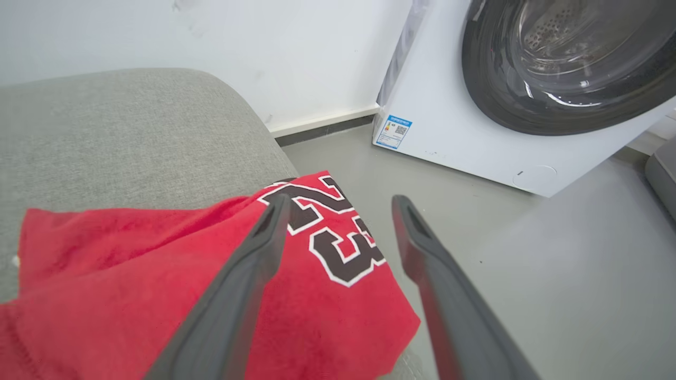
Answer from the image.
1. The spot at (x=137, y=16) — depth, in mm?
360 mm
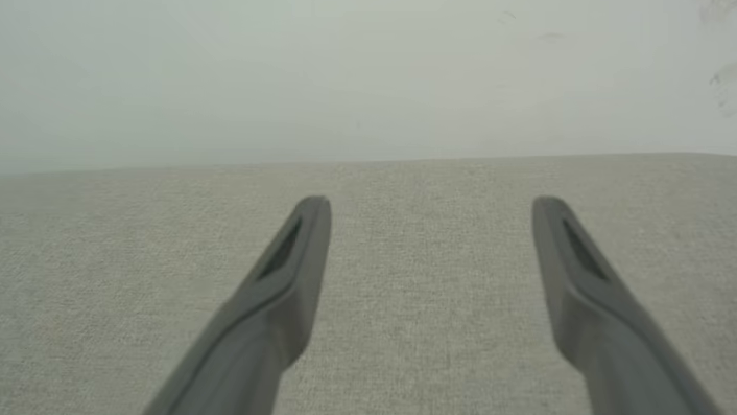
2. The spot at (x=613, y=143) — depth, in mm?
594 mm
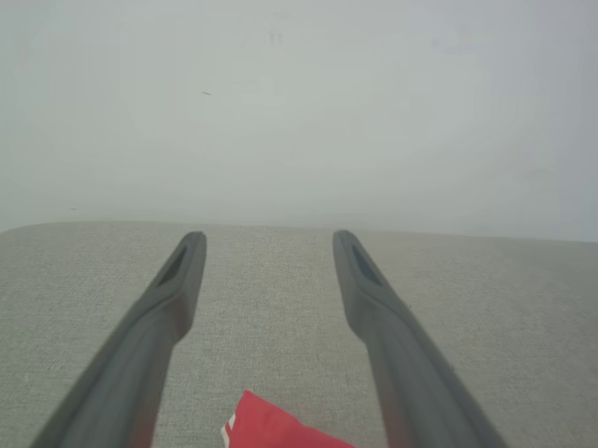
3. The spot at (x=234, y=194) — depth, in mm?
614 mm
